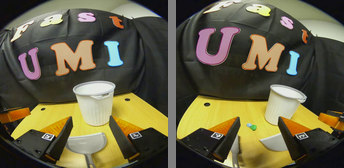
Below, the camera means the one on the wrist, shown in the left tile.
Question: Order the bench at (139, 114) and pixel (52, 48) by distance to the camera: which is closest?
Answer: It looks like the bench at (139, 114) is nearer.

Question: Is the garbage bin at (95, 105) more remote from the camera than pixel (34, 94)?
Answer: no

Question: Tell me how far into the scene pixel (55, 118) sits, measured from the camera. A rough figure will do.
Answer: It's roughly 50 centimeters from the lens.

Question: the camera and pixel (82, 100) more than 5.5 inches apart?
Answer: yes

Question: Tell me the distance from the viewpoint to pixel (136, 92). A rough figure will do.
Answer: Around 75 centimeters.

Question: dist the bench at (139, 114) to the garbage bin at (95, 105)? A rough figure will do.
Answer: My estimate is 36 centimeters.

